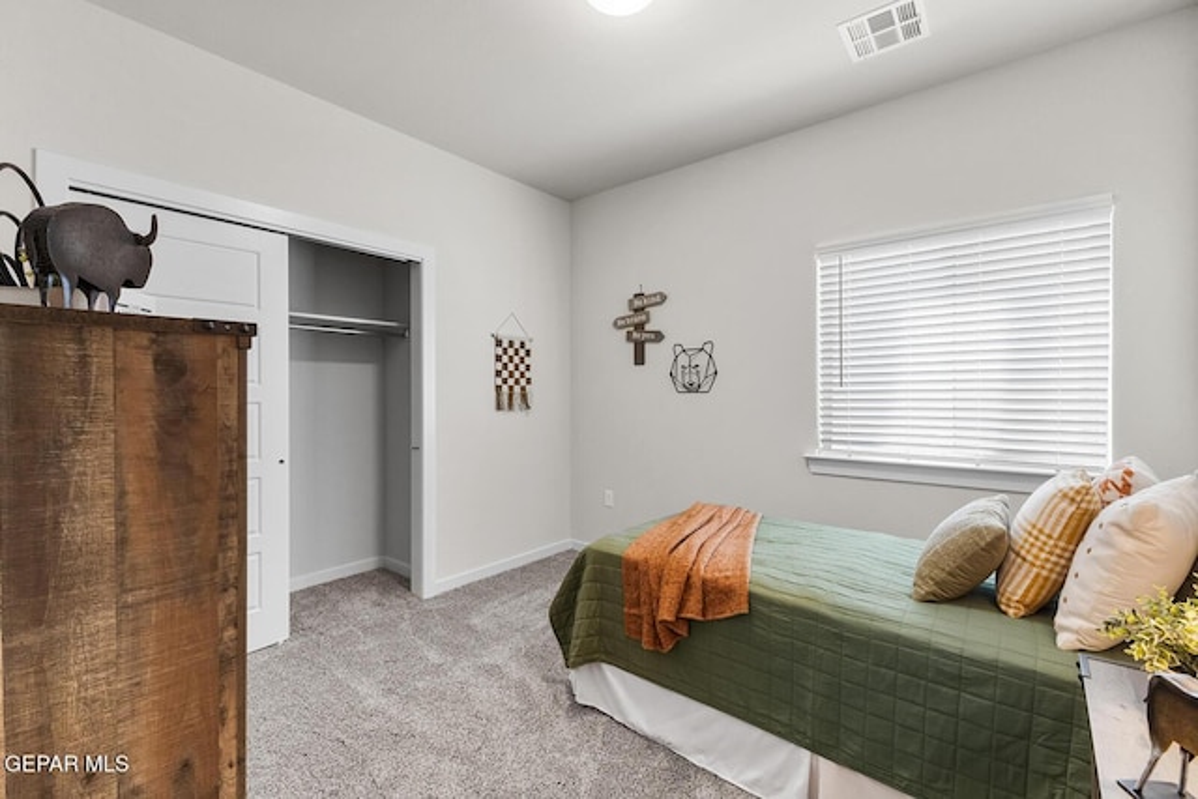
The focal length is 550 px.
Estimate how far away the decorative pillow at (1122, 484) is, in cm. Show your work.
Opposite edges: (1097, 494), (1151, 469)
True span: about 17.9 cm
Span in the image = sqrt((1151 - 1097)^2 + (494 - 469)^2) = 60 px
Depth = focal length * true span / span in the image = 550 * 17.9 / 60 = 164.1 cm
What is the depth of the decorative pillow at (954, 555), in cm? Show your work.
Opposite edges: (912, 596), (1009, 509)
True span: about 39.2 cm
Span in the image = sqrt((1009 - 912)^2 + (596 - 509)^2) = 130 px
Depth = focal length * true span / span in the image = 550 * 39.2 / 130 = 165.8 cm
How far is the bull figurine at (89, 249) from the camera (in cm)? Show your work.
Opposite edges: (22, 239), (157, 239)
True span: about 26.0 cm
Span in the image = 157 - 22 = 135 px
Depth = focal length * true span / span in the image = 550 * 26.0 / 135 = 105.9 cm
